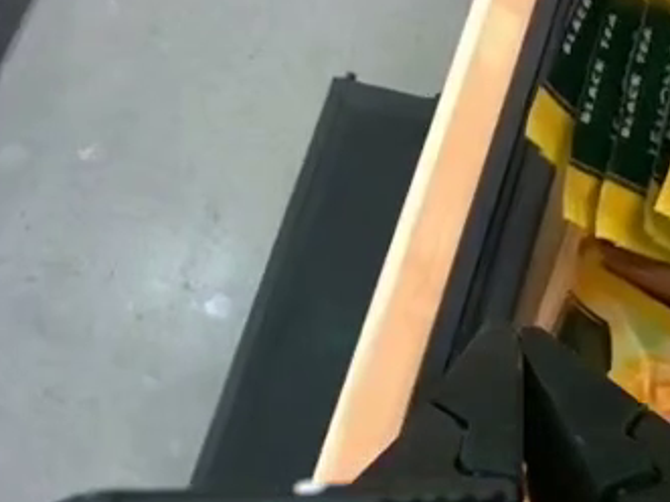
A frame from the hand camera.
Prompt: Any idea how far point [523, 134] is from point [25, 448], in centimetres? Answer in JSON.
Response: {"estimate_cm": 116.1}

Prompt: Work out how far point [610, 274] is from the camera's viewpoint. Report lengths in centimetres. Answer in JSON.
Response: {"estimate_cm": 14.4}

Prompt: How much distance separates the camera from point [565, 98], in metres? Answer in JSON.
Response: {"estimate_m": 0.125}

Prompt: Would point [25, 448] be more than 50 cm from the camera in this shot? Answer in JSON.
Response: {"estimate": true}

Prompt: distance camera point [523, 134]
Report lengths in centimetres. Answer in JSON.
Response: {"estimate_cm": 18.4}

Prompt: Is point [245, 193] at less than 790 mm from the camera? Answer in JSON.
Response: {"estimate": false}

